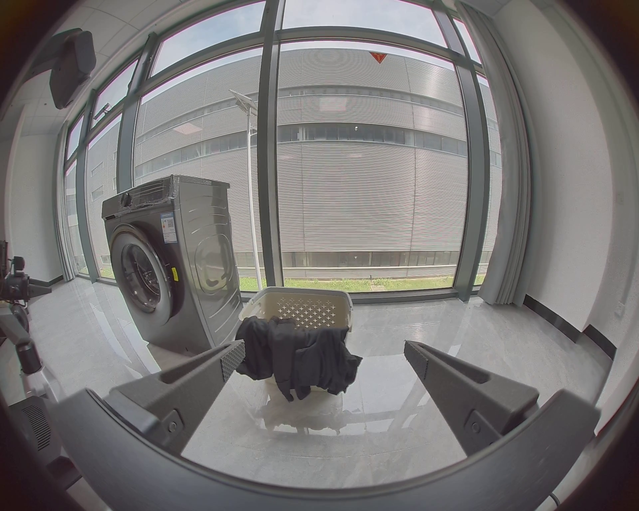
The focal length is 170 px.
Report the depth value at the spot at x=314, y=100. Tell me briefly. Depth: 887 millimetres.
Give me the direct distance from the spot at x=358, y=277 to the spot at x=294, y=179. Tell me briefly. Estimated: 814 millimetres.
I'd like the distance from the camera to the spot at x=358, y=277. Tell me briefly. 1247 millimetres from the camera.
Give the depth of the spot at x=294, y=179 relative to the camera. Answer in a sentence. It's roughly 1058 millimetres from the lens.
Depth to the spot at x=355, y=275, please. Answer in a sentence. That's 1243 millimetres.
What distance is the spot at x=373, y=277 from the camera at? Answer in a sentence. Its depth is about 1245 millimetres.
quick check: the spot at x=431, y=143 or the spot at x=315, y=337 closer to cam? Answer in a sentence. The spot at x=315, y=337 is the nearer one.
